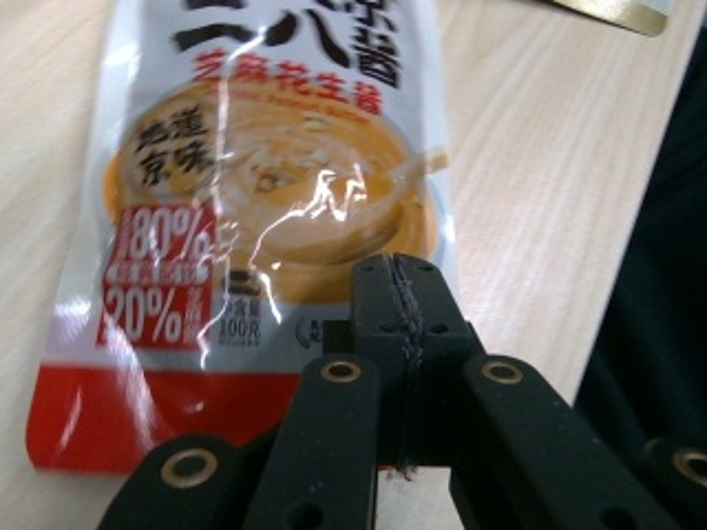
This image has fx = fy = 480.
distance camera pixel (56, 354)
No need to be exact. 99mm.
Need the farther of pixel (562, 297) and pixel (290, 250) from the camera. Pixel (562, 297) lies farther out.
Which is further off, pixel (233, 102) or pixel (613, 76)? Farther: pixel (613, 76)
